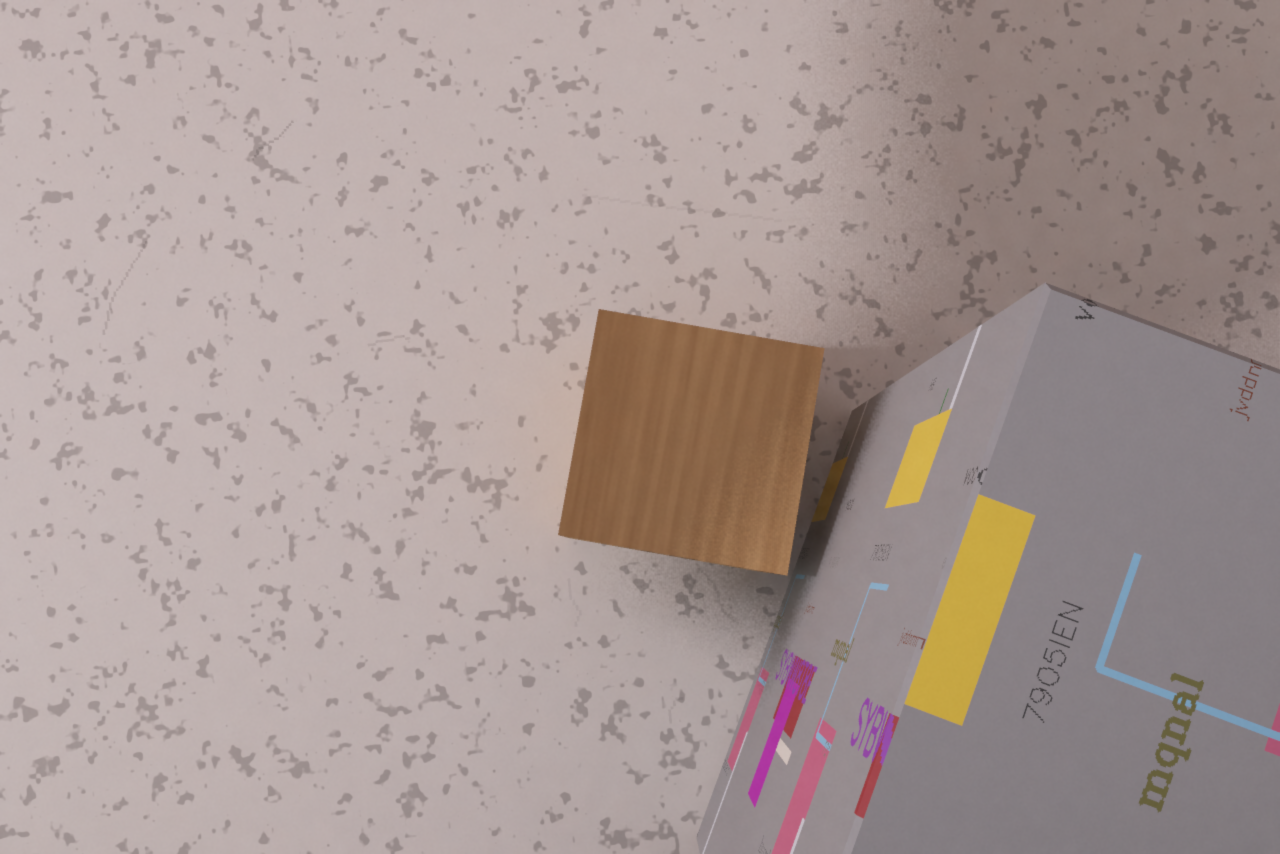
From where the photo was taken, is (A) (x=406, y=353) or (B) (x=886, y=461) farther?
(A) (x=406, y=353)

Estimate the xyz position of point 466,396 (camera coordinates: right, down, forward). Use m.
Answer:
(-0.041, -0.007, 0.322)

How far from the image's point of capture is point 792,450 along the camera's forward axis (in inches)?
10.82

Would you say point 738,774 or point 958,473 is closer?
point 958,473

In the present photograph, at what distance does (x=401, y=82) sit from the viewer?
1.080 feet

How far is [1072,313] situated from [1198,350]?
0.016 m

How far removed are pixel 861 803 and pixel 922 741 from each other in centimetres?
1.0

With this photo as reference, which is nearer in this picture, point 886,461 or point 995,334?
point 995,334

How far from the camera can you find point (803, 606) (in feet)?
0.913

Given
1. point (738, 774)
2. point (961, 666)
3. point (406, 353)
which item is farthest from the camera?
point (406, 353)

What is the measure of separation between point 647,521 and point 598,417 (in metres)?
0.023

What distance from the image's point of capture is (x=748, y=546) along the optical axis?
0.895ft

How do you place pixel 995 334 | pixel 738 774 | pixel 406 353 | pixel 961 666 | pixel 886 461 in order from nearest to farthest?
pixel 961 666 < pixel 995 334 < pixel 886 461 < pixel 738 774 < pixel 406 353

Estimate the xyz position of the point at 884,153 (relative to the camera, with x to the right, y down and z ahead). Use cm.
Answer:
(5.9, -6.5, 32.8)

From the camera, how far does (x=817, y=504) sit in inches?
12.60

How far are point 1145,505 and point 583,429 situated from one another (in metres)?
0.130

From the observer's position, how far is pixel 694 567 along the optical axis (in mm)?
319

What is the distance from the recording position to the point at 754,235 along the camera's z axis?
0.326 metres

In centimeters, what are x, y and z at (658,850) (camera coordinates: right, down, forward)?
(0.4, 9.7, 31.3)

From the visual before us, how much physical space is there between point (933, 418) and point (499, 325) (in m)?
0.138

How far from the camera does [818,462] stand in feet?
1.053

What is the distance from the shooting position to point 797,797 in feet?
0.677
